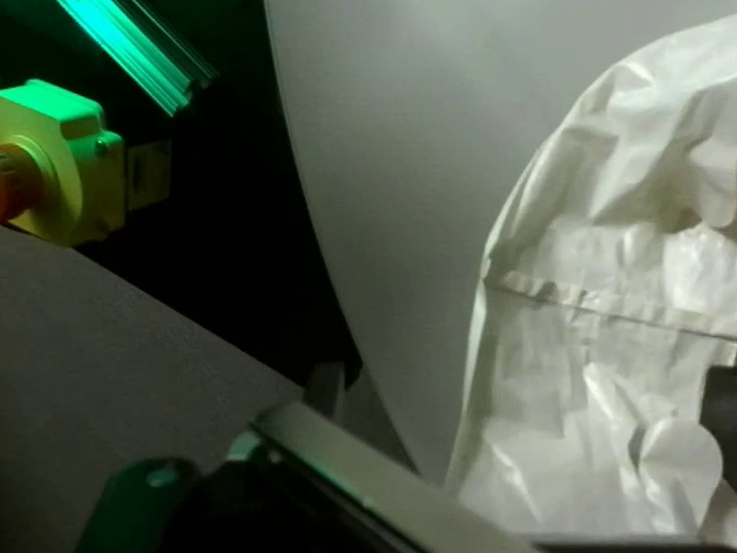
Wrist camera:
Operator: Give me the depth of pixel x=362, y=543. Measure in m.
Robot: 0.09 m
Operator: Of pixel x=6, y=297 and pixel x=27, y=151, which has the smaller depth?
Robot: pixel x=27, y=151
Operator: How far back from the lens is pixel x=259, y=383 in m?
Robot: 2.11 m
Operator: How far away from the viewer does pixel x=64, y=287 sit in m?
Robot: 2.40 m
